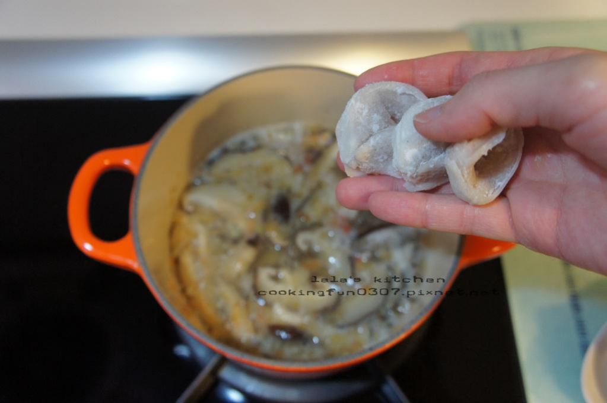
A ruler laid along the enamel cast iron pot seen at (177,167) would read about 257 millimeters.
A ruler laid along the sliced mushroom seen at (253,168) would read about 54 millimeters.
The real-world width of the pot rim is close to 153 millimeters.
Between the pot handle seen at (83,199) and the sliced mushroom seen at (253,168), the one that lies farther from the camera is the sliced mushroom.
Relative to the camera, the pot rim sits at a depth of 358 millimeters.
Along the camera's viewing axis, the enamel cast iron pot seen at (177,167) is 459 millimeters out.
